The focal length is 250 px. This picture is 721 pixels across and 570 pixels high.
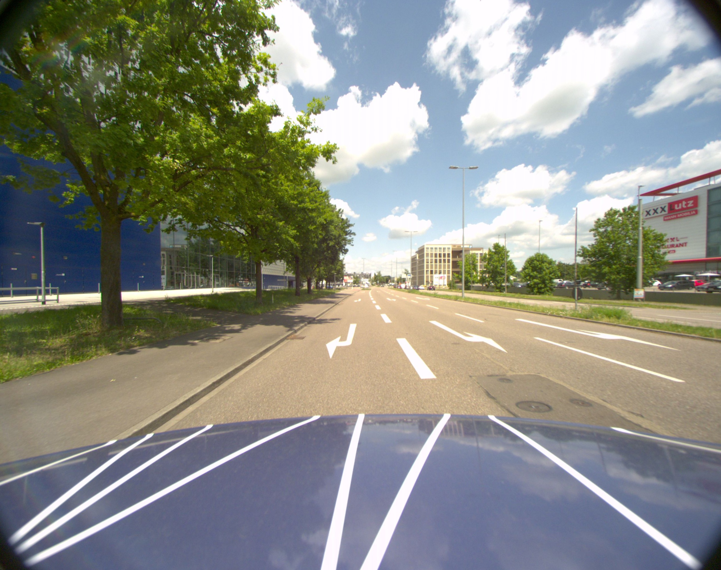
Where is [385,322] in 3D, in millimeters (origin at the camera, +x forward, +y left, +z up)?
(11319, -1077, -1562)

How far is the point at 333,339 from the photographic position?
26.3ft

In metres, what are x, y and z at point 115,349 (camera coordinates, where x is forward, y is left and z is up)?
(6.23, 6.07, -1.51)

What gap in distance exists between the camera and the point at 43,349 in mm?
6011

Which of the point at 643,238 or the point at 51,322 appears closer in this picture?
the point at 51,322

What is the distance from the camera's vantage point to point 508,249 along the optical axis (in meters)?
52.1

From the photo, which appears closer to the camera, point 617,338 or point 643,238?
point 617,338

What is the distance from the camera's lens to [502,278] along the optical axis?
5188cm

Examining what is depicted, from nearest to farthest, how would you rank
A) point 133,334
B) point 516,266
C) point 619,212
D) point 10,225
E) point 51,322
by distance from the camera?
1. point 133,334
2. point 51,322
3. point 10,225
4. point 619,212
5. point 516,266

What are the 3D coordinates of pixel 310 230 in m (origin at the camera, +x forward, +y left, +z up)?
(18.28, 3.75, 4.11)

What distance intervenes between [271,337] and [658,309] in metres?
27.0

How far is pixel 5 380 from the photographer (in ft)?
13.0

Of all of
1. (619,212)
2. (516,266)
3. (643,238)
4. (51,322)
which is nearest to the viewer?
(51,322)

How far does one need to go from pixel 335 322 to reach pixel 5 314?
44.6 feet

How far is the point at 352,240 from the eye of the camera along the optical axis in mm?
38817

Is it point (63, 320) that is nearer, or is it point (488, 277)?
point (63, 320)

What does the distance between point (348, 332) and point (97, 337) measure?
732cm

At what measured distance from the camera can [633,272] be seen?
2578cm

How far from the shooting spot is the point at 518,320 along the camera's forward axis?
10887mm

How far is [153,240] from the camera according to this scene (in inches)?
1135

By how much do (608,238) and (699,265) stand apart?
7006cm

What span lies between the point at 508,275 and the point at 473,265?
58.0 ft

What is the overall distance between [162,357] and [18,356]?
2.81m
